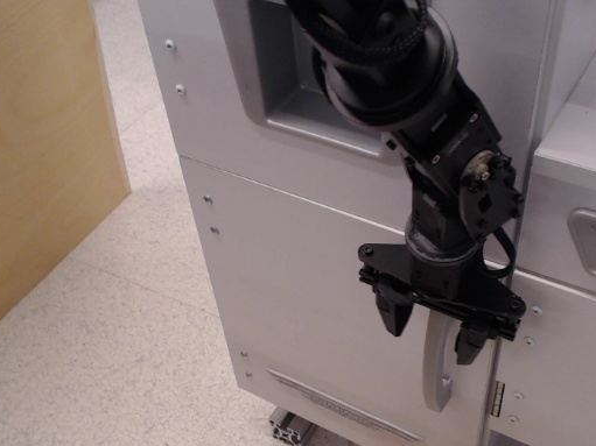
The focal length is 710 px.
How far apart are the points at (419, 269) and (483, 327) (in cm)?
5.3
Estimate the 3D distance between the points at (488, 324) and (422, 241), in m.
0.073
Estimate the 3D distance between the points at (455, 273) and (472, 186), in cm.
7.7
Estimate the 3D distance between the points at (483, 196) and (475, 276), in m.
0.094
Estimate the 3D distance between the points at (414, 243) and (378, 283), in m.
0.065
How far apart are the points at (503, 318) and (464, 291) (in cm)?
3.0
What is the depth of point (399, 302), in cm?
43.0
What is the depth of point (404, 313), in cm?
46.1
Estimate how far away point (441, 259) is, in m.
0.364
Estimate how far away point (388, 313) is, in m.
0.442
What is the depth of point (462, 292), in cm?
40.5
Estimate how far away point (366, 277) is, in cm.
44.0
